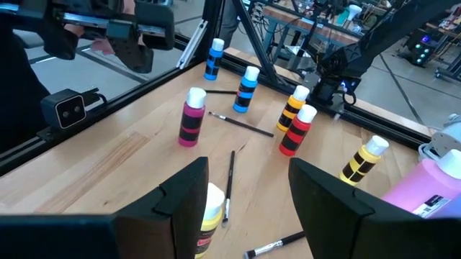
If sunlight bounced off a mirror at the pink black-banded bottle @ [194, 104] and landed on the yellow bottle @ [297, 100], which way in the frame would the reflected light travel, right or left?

Right.

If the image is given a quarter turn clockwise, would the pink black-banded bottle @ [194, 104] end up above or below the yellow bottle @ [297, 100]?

Above.

